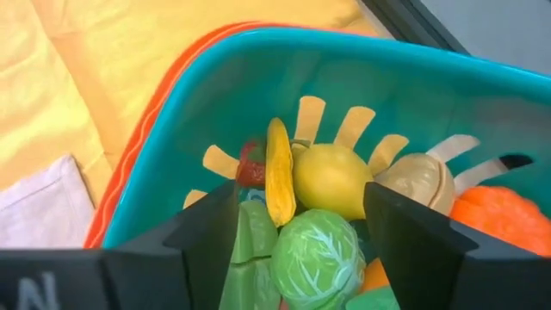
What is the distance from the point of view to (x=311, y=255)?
0.122m

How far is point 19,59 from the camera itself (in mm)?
226

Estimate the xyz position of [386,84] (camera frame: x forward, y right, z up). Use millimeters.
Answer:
(125, 50, 31)

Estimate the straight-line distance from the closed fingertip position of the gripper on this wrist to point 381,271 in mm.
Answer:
54

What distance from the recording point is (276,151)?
6.17 inches

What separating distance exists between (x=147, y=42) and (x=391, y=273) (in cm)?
23.2

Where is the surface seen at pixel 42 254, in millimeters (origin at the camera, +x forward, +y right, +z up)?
(37, -31, -13)

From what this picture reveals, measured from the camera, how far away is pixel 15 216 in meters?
0.196

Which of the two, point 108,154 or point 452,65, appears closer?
point 452,65

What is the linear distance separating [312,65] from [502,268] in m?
0.099

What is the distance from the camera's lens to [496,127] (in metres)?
0.125

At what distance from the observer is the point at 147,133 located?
11.7 centimetres

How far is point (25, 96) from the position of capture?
0.218 meters

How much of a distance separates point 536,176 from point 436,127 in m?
0.056

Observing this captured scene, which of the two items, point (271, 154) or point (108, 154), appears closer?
point (271, 154)

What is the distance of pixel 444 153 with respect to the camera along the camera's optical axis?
154mm

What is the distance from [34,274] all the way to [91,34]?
25.2 centimetres

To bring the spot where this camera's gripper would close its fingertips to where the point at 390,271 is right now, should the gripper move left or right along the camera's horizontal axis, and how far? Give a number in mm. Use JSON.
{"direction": "right", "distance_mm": 26}

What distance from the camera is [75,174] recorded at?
200 millimetres

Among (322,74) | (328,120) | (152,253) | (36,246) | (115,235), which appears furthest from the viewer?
(36,246)

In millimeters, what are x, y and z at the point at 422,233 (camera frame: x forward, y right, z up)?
(70, 37, -20)

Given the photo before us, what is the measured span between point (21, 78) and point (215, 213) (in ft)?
0.803

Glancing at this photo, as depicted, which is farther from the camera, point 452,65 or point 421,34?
point 421,34

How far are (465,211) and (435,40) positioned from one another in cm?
11.9

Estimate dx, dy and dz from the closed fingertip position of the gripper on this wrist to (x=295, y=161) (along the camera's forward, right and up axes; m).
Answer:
(0.056, 0.002, 0.014)

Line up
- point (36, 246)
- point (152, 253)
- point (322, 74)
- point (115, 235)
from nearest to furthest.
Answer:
point (152, 253), point (115, 235), point (322, 74), point (36, 246)

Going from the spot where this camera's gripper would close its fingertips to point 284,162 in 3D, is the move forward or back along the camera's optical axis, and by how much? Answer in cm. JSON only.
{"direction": "forward", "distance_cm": 4.5}
